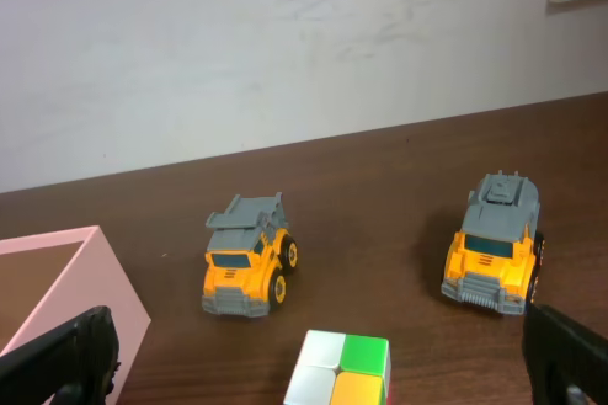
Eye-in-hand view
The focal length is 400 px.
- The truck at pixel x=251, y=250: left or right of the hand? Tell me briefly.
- Left, judging by the image.
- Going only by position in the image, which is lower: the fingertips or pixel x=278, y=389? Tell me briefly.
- Pixel x=278, y=389 is lower in the image.
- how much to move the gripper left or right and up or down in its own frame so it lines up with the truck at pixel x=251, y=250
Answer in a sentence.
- It's 4.5 centimetres to the left and 10.4 centimetres down.
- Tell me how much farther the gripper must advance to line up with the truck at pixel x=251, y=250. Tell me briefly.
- The truck at pixel x=251, y=250: 18.5 centimetres.
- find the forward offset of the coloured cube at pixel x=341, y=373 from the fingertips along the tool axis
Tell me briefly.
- 8.3 centimetres or so.
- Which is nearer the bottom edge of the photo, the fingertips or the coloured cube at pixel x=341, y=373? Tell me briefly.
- The coloured cube at pixel x=341, y=373 is nearer the bottom of the photo than the fingertips.
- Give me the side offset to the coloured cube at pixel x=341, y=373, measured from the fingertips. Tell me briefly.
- Probably 1.7 centimetres to the right.
